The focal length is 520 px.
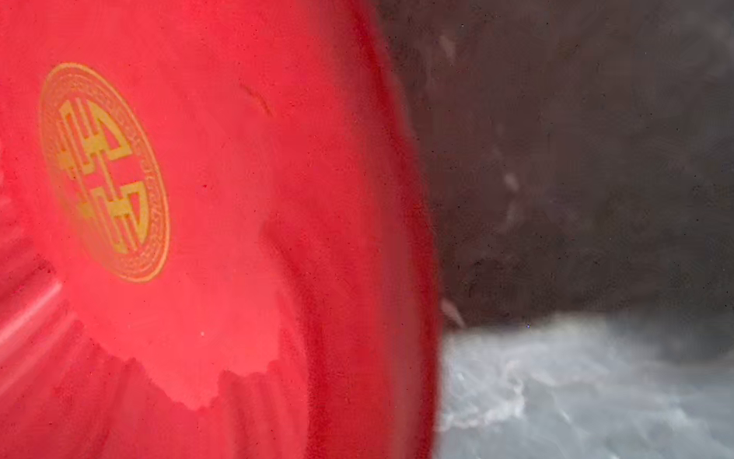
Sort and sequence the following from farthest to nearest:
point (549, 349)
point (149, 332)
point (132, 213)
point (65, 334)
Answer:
point (65, 334), point (149, 332), point (132, 213), point (549, 349)

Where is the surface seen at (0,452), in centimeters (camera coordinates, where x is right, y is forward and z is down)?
(-12.1, 17.5, 6.8)

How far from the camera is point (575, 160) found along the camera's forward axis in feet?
0.28

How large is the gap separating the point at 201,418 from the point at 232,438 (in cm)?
1.6

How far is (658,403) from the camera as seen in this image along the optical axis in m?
0.10

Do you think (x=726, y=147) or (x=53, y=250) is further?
(x=53, y=250)

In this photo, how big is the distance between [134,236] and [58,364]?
7.0 cm

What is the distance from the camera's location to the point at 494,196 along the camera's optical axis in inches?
3.82

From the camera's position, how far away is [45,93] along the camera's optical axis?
141 mm

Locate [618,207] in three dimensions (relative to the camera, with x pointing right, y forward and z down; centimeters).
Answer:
(4.0, 8.6, -0.4)

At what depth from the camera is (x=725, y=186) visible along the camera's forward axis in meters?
0.08

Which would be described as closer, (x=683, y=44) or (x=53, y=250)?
(x=683, y=44)

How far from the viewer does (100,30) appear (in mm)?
114

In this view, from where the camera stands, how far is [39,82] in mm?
140

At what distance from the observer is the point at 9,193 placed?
0.591 feet

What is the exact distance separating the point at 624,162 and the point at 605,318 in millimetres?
29

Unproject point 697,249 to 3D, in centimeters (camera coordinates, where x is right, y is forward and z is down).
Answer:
(5.1, 8.3, 0.3)

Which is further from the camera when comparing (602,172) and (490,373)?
(490,373)

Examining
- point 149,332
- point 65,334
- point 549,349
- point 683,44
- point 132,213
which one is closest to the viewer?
point 683,44

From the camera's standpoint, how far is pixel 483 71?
8.7 cm

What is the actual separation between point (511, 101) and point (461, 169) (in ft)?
0.05

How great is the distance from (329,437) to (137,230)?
3.21 inches

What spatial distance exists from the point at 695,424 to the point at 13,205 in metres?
0.21
